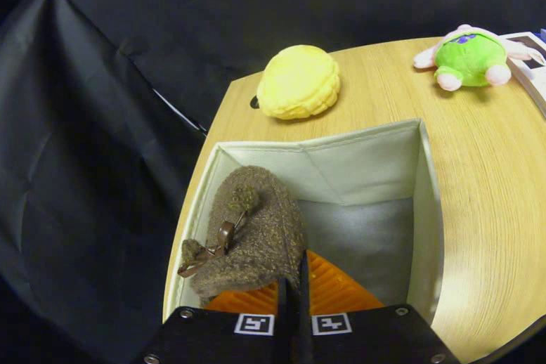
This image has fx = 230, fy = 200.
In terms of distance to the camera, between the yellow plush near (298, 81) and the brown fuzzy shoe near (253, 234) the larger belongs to the yellow plush.
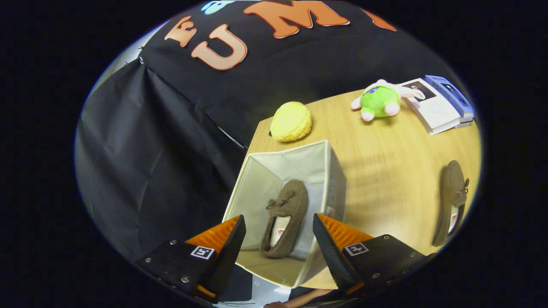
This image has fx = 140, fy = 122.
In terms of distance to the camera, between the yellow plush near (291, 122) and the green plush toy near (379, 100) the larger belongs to the yellow plush.
